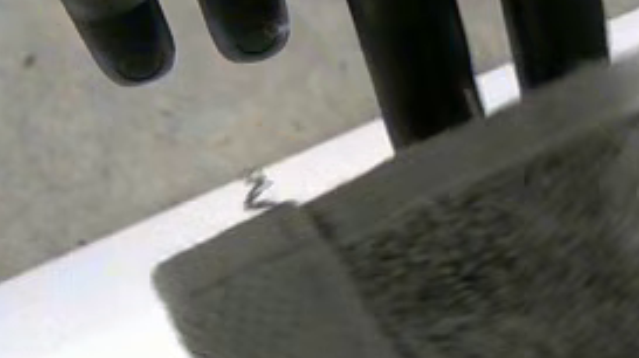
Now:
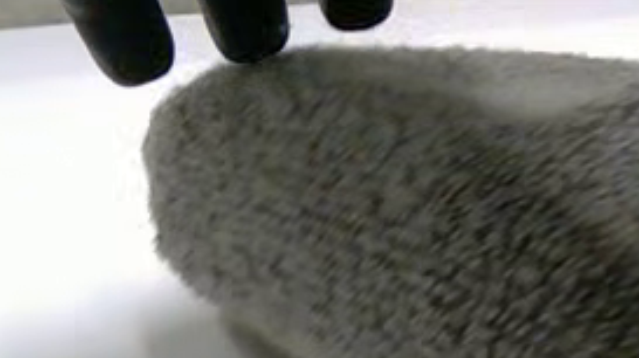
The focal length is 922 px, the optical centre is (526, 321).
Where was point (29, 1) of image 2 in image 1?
[354, 100]
